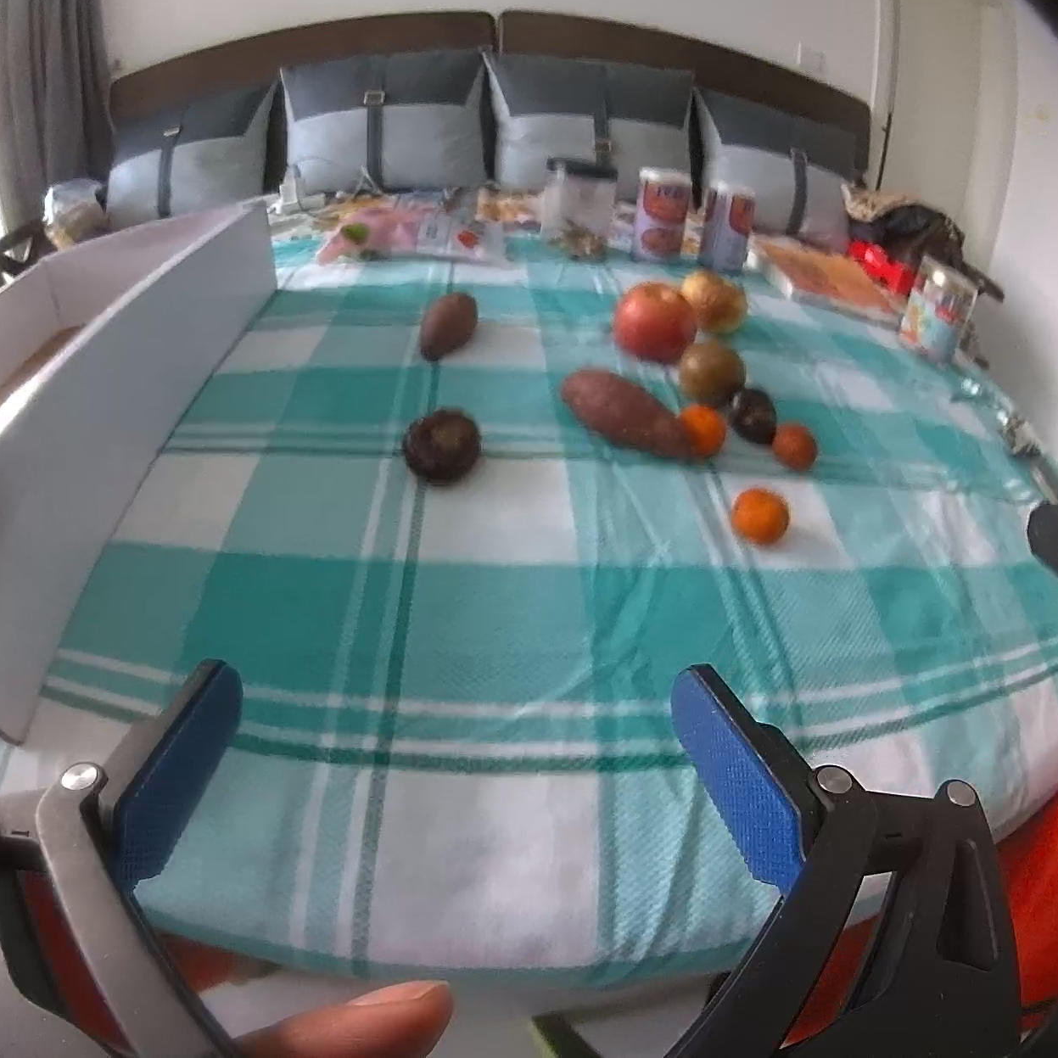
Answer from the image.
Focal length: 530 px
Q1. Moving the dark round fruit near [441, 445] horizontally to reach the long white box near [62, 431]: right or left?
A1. Left

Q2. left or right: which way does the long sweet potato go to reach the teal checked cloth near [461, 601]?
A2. Left

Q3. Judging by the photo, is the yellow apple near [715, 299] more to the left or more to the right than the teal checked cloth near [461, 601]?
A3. Right

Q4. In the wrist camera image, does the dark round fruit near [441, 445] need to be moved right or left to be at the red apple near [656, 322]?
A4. Right

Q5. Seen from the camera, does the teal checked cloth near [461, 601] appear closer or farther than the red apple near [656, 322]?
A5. Closer

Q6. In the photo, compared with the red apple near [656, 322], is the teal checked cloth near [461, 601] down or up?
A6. Down

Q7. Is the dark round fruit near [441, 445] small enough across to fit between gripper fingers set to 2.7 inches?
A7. Yes

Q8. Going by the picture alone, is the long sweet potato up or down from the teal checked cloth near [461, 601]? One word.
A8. Up

